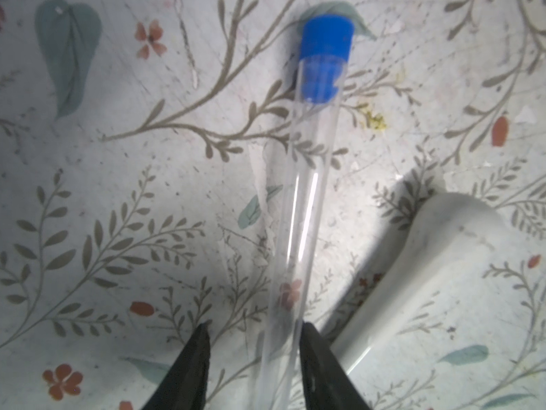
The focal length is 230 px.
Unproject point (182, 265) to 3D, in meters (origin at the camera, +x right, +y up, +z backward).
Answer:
(-0.036, -0.023, -0.089)

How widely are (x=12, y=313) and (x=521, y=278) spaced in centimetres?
21.9

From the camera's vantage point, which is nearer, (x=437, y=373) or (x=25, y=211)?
(x=25, y=211)

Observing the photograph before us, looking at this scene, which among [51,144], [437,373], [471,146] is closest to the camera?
[51,144]

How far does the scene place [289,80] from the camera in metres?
0.08

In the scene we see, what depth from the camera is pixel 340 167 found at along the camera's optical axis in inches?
3.59

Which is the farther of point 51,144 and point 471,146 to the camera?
point 471,146

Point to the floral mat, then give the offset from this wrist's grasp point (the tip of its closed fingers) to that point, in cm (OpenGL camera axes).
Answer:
[67, 213], offset (-6.7, 4.8, 1.5)

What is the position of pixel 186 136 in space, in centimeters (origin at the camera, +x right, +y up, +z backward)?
(-3.1, 2.3, -8.0)

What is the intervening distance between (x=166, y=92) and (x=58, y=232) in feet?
0.21

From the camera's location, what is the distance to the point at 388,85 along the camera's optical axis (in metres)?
0.09

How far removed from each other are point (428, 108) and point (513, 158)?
43 mm

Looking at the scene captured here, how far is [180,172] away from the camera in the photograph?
82mm

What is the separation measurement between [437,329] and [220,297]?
0.10 meters

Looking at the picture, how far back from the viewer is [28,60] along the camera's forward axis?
67 millimetres

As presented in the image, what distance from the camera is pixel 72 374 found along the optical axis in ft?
0.30

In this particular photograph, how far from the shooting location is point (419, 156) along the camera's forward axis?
9.5 cm

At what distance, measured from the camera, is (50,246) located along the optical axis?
80mm

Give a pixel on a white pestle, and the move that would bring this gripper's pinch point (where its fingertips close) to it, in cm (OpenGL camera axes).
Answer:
[440,266], offset (6.6, 3.1, 1.0)
